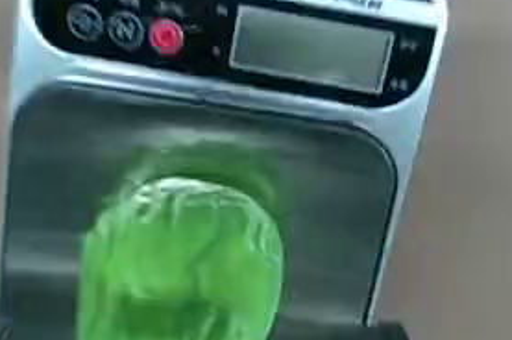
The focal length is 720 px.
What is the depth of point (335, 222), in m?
0.260
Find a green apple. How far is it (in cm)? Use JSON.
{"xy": [178, 309], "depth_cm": 19.3}
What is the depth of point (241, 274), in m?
0.205
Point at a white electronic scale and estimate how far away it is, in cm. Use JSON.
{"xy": [231, 34], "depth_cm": 24.9}
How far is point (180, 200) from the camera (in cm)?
21.6
